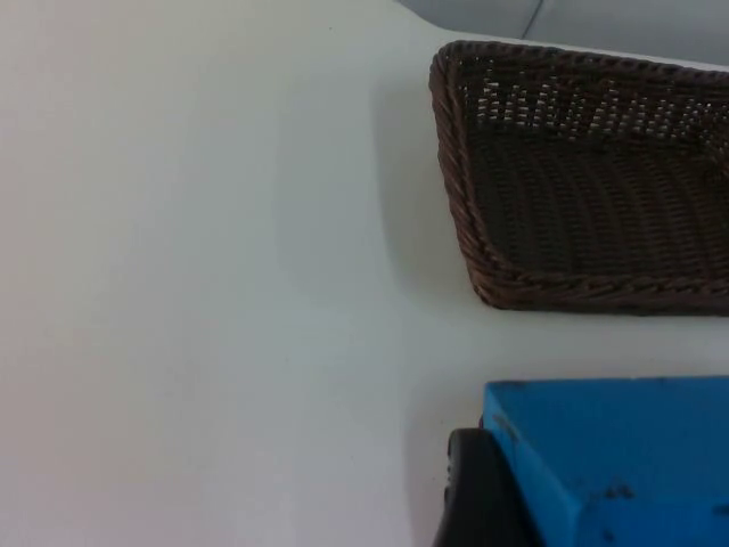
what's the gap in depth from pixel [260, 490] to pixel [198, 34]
around 0.148m
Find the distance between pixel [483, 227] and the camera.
around 0.386m
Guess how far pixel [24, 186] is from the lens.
around 0.419m
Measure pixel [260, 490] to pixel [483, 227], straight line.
around 0.184m
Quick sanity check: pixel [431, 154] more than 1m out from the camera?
no
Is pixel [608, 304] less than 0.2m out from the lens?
no
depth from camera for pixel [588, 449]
around 0.087m
